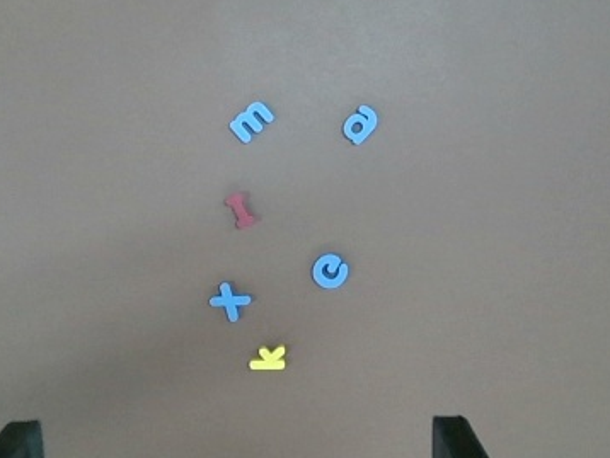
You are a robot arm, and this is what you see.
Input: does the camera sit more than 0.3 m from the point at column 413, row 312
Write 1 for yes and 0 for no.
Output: 1
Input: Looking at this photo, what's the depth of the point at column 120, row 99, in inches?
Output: 23.2 in
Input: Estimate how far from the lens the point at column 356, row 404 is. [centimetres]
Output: 64.8 cm
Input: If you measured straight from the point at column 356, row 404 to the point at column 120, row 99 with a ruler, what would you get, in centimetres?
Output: 36.5 cm
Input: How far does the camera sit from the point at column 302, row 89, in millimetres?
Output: 598 mm
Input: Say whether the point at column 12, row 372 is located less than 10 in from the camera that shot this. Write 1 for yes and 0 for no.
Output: 0
